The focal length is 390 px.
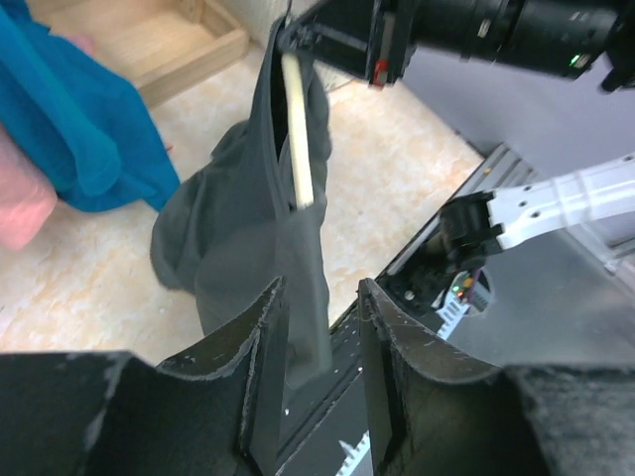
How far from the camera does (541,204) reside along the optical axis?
43.9cm

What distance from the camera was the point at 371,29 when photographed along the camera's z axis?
0.245m

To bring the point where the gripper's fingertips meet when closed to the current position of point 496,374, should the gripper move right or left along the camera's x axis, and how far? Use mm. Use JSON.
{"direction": "right", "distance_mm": 16}

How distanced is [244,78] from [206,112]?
0.099 metres

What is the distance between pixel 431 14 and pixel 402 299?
0.404m

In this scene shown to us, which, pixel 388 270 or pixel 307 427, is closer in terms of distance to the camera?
pixel 307 427

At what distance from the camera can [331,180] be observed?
620mm

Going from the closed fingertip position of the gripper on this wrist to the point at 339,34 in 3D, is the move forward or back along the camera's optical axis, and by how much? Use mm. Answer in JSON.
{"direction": "forward", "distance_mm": 119}

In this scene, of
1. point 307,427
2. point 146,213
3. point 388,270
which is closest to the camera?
point 307,427

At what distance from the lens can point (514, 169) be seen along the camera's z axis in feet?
2.439

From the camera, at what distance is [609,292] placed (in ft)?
2.240

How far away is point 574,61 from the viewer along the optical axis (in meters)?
0.220

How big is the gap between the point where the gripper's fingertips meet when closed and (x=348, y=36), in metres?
0.199

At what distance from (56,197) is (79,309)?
19.4cm

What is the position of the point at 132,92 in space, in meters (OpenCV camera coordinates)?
(-0.259, -0.199, 0.523)

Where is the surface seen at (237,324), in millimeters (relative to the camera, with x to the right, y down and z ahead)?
(-22, 22, 99)

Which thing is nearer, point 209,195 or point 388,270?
point 209,195

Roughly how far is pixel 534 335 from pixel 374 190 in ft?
1.116

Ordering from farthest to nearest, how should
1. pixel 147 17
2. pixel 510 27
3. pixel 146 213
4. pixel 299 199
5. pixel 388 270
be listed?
pixel 147 17
pixel 388 270
pixel 146 213
pixel 299 199
pixel 510 27

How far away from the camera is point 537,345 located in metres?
0.600

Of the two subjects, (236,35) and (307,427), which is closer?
(307,427)

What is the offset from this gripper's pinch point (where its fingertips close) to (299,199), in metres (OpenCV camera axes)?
(-0.018, -0.048, 0.136)

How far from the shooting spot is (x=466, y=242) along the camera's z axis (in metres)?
0.476

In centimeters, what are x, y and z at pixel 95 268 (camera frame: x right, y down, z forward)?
(-28.1, 3.7, 47.6)

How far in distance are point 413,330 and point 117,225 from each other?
1.648 feet

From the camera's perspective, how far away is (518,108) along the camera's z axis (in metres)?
0.694

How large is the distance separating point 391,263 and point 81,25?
0.609m
